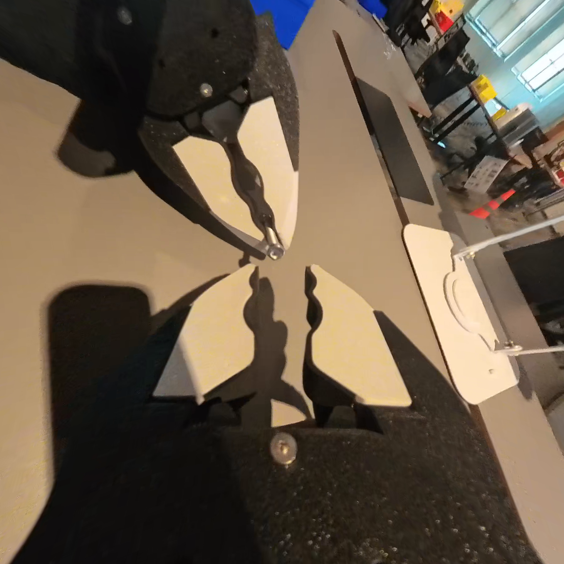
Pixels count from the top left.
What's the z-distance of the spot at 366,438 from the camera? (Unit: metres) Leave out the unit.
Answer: 0.050
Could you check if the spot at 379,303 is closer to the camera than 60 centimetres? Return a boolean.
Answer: True
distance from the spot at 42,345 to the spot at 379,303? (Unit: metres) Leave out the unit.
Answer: 0.257
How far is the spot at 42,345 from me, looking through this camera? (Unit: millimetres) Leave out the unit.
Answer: 119
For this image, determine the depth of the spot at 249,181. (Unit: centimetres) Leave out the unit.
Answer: 22.0
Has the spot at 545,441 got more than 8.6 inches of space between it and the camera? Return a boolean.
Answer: True
